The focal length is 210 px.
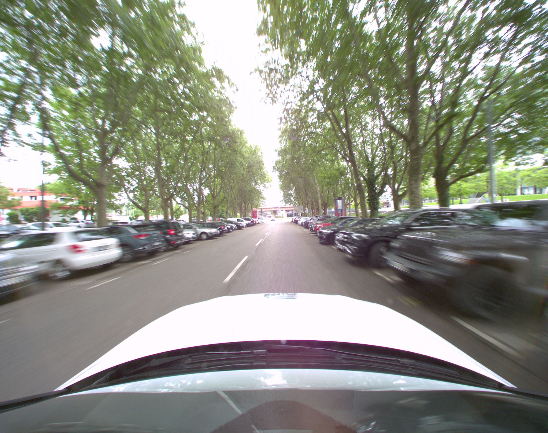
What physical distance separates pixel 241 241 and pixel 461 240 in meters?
12.0

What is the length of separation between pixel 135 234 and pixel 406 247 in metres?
9.37

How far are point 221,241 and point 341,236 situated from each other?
31.4ft

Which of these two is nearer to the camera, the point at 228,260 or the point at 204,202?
the point at 228,260

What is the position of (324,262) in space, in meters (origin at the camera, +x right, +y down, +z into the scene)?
(1.54, 1.53, 6.74)

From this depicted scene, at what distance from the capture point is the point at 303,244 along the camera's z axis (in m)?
11.2

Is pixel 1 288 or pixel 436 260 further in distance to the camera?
pixel 1 288

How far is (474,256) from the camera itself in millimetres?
2926

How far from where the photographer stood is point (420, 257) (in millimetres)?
3681

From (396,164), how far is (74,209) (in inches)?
2444

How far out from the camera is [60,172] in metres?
22.2

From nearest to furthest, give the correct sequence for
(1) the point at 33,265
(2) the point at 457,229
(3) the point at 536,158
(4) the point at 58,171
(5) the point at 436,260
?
(5) the point at 436,260
(2) the point at 457,229
(1) the point at 33,265
(3) the point at 536,158
(4) the point at 58,171

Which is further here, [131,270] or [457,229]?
[131,270]

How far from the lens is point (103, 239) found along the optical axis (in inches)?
270

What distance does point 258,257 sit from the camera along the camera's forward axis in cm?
774

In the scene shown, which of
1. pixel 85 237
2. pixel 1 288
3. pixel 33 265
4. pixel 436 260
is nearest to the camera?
pixel 436 260

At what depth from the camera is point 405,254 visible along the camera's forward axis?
4.23 metres

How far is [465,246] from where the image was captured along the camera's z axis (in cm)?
319

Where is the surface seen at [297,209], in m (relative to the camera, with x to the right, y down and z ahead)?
(5.37, -1.60, 57.35)

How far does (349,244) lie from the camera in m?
6.52

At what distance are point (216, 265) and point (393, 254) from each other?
16.9ft

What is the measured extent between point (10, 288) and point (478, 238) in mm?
8815

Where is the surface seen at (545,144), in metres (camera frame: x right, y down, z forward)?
(19.36, -5.06, 14.80)
